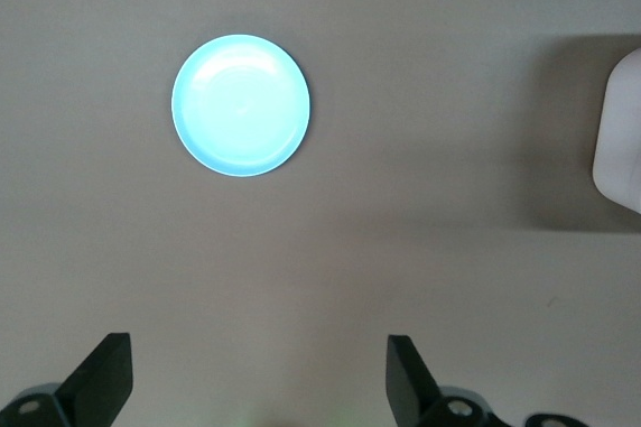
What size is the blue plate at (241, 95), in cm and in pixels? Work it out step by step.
Physical size ≈ 18.5 cm
Edge pixels: (191, 55), (290, 155)
Apparent size = √((290 − 191)² + (155 − 55)²) = 141 px
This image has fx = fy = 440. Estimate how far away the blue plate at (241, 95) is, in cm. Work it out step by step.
Distance from the camera = focal length × physical size / apparent size = 440 × 18.5 / 141 = 57.7 cm
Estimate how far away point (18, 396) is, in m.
0.732
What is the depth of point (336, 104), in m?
0.581
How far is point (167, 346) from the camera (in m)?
0.687
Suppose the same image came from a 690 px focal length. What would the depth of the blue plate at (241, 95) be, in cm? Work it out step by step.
Distance from the camera = focal length × physical size / apparent size = 690 × 18.5 / 141 = 90.5 cm
